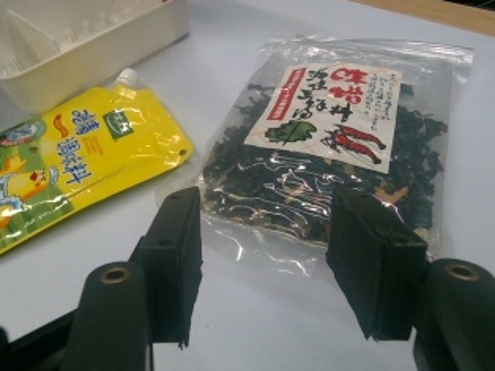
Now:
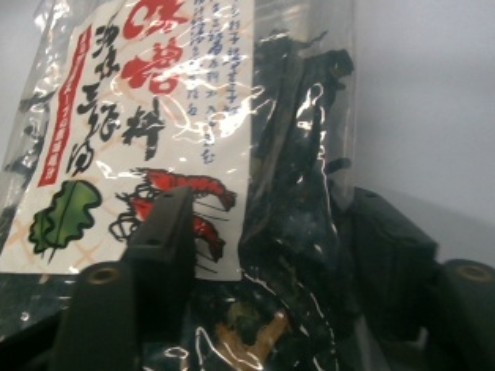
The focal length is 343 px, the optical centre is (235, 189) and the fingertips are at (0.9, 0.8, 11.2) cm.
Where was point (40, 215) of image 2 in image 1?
[272, 129]
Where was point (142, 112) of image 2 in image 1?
[340, 106]
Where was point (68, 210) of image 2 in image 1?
[296, 130]
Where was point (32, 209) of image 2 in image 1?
[265, 126]
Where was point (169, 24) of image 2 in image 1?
[357, 81]
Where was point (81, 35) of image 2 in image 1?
[295, 70]
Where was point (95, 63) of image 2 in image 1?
[308, 83]
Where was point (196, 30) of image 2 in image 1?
[371, 88]
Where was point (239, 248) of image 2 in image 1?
[388, 163]
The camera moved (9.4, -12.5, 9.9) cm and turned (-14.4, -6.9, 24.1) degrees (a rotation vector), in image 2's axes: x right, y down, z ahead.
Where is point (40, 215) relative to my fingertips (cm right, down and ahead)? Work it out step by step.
Match in image 1: (272, 129)
Lens distortion: small
Without the rotation = (272, 129) rotated by (14.4, 6.9, -24.1) degrees = (268, 14)
Disparity in x = 268 - 40 = 228 px
Pixels from centre = 268 - 235 = 33 px
Depth = (focal length * move right - pixels from centre * move ahead) / disparity = (343 * 9.4 - 33 * 9.9) / 228 = (3224.2 - 326.7) / 228 = 2897.5 / 228 = 12.7 cm
Right of the camera = (x - centre x) * depth / focal length = (40 - 235) * 12.7 / 343 = -7.2 cm
Down from the camera = (y - centre y) * depth / focal length = (215 - 189) * 12.7 / 343 = 1.0 cm
Offset = (right, down, depth) - fingertips = (-7.2, 1.0, 12.7) - (0.9, 0.8, 11.2) = (-8.1, 0.2, 1.5) cm
Between the fingers? no
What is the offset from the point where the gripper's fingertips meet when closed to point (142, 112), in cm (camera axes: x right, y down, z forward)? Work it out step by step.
Match in image 1: (340, 106)
Lens distortion: small
Without the rotation = (340, 106) rotated by (14.4, 6.9, -24.1) degrees = (331, -50)
Disparity in x = 331 - 142 = 189 px
Pixels from centre = 331 - 235 = 96 px
Depth = (focal length * move right - pixels from centre * move ahead) / disparity = (343 * 9.4 - 96 * 9.9) / 189 = (3224.2 - 950.4) / 189 = 2273.8 / 189 = 12.0 cm
Right of the camera = (x - centre x) * depth / focal length = (142 - 235) * 12.0 / 343 = -3.3 cm
Down from the camera = (y - centre y) * depth / focal length = (112 - 189) * 12.0 / 343 = -2.7 cm
Offset = (right, down, depth) - fingertips = (-3.3, -2.7, 12.0) - (0.9, 0.8, 11.2) = (-4.2, -3.5, 0.8) cm
Between the fingers? no
